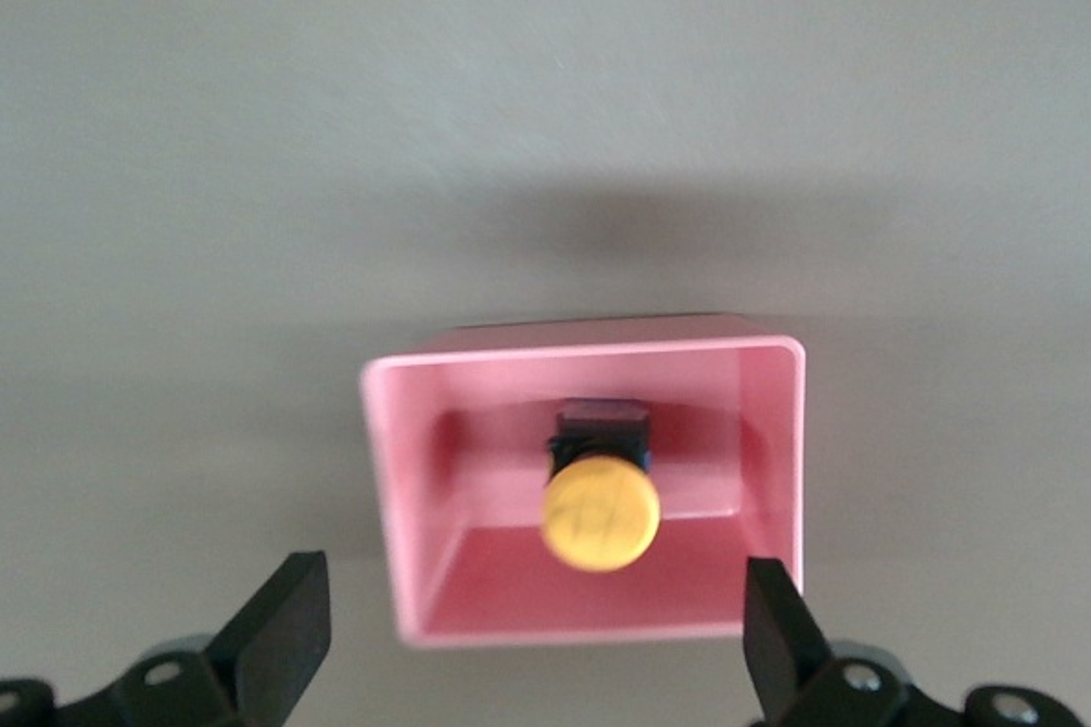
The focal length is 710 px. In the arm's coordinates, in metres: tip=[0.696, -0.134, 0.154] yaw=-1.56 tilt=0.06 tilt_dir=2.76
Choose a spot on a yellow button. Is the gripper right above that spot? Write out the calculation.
Yellow button: pixel (599, 515)
Going straight down, the gripper lands at: (566, 420)
Offset right in the image ≈ 0.013 m
Offset up in the image ≈ -0.016 m
Image right, in the arm's axes = (cos(yaw), sin(yaw)) = (cos(-1.56), sin(-1.56)) = (0.011, -1.000)
Image up, in the arm's axes = (-sin(yaw), cos(yaw)) = (1.000, 0.011)
Move = offset right × image right + offset up × image up = 0.013 × (0.011, -1.000) + (-0.016) × (1.000, 0.011) = (-0.016, -0.013) m
New position = tip + move = (0.696, -0.134) + (-0.016, -0.013) = (0.680, -0.147) m
Distance to move = √((-0.016)² + (-0.013)²) = 0.021 m
Lined up (within 0.02 m)? 0.021 ≥ 0.02, so no
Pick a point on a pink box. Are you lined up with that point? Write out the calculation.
Pink box: pixel (462, 407)
Going straight down, the gripper lands at: (566, 420)
Offset right in the image ≈ -0.049 m
Offset up in the image ≈ -0.007 m
Image right, in the arm's axes = (cos(yaw), sin(yaw)) = (cos(-1.56), sin(-1.56)) = (0.011, -1.000)
Image up, in the arm's axes = (-sin(yaw), cos(yaw)) = (1.000, 0.011)
Move = offset right × image right + offset up × image up = -0.049 × (0.011, -1.000) + (-0.007) × (1.000, 0.011) = (-0.008, 0.049) m
New position = tip + move = (0.696, -0.134) + (-0.008, 0.049) = (0.688, -0.085) m
Distance to move = √((-0.008)² + 0.049²) = 0.050 m
Lined up (within 0.02 m)? 0.050 ≥ 0.02, so no
